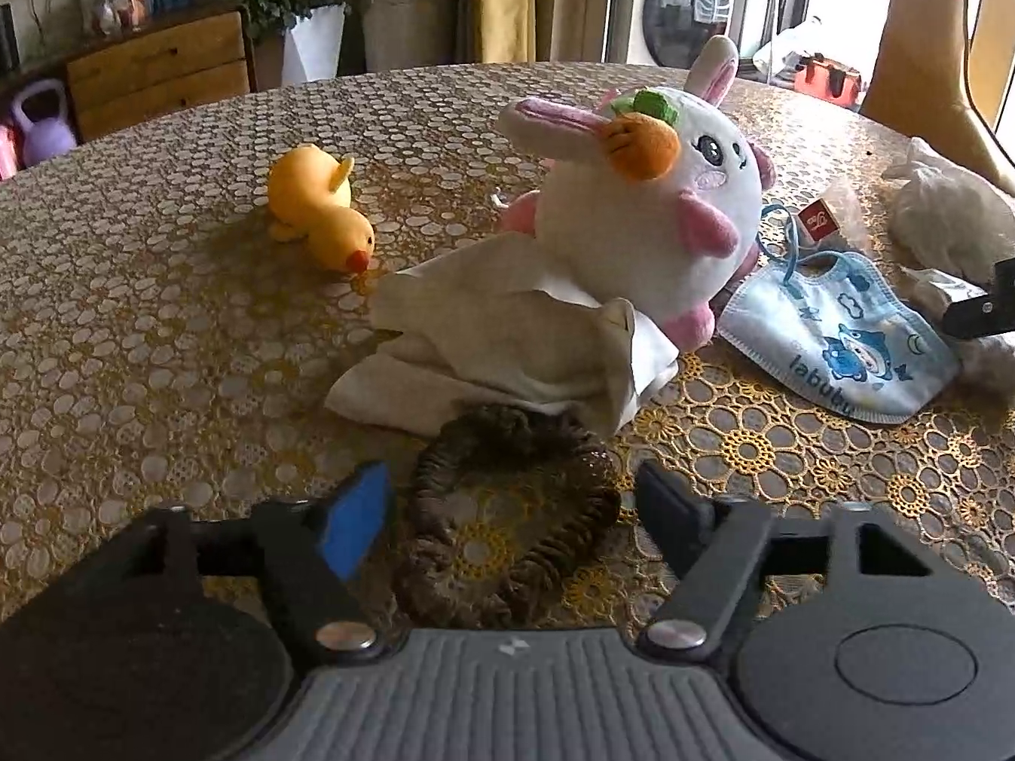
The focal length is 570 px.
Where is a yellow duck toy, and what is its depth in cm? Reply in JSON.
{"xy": [306, 181], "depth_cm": 25.6}
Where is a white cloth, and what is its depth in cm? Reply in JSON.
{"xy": [490, 320], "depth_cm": 18.1}
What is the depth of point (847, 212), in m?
0.262
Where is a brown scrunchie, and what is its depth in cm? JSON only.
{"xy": [494, 436], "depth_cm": 16.8}
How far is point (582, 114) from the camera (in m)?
0.173
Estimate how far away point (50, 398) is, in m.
0.176
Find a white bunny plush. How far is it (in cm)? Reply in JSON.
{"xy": [649, 198], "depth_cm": 17.3}
